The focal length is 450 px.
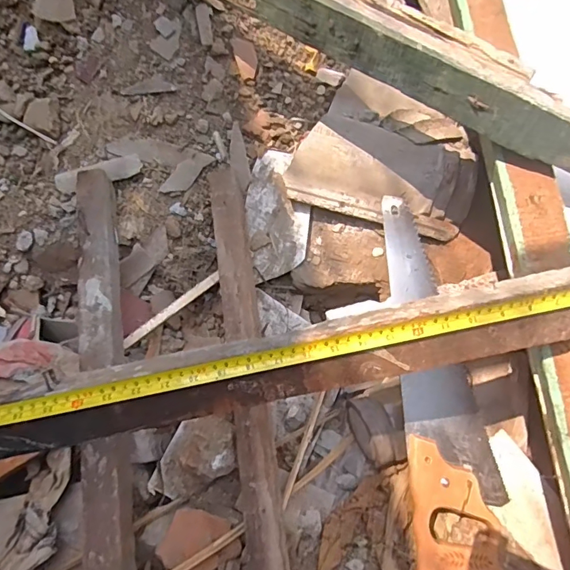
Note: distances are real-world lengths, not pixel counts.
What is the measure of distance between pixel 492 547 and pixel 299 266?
1.411 feet

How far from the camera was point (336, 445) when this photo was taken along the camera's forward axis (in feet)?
2.151

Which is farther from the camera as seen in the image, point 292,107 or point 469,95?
point 292,107

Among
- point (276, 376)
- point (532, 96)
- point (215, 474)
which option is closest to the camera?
point (276, 376)

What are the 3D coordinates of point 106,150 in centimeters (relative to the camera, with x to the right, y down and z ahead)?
(-27.8, -21.0, 70.5)

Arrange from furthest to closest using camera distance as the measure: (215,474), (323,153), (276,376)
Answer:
(323,153) > (215,474) > (276,376)

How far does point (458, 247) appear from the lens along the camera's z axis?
0.694 m

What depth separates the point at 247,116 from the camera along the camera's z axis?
28.41 inches

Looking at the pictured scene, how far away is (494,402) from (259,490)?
1.202 ft

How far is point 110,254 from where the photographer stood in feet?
1.999

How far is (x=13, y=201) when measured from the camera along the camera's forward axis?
688mm

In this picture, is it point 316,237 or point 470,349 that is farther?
point 316,237

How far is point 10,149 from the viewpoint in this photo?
698 mm

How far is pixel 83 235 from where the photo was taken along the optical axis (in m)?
0.601

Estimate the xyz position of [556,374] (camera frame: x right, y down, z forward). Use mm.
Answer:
(269, 88, 447)

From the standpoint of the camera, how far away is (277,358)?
400mm

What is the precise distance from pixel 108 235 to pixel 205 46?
35.8 centimetres

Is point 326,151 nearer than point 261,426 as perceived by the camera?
No

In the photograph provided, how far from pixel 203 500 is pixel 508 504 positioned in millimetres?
398

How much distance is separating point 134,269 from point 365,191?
0.374 metres

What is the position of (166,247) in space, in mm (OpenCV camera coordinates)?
(-182, -58, 700)

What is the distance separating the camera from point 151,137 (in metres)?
0.706

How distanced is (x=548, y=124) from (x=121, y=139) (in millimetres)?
583
